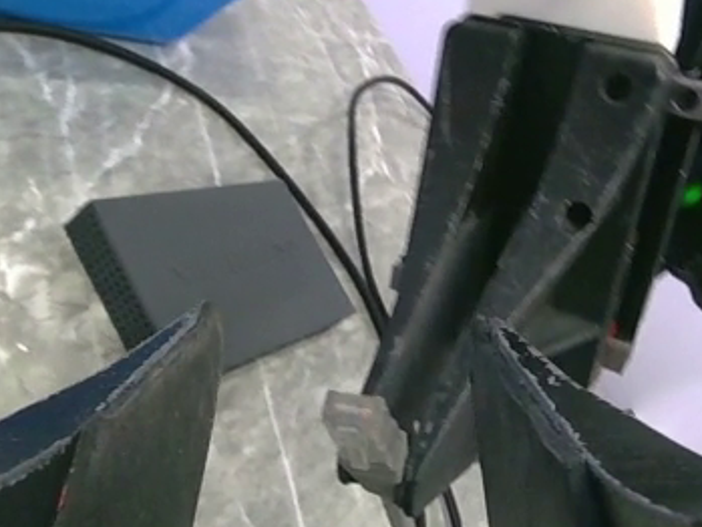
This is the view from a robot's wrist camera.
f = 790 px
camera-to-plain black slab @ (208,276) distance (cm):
41
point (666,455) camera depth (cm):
8
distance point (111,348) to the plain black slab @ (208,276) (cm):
6
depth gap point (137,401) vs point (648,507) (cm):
4
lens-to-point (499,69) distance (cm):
20
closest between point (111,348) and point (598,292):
point (598,292)
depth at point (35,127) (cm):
41
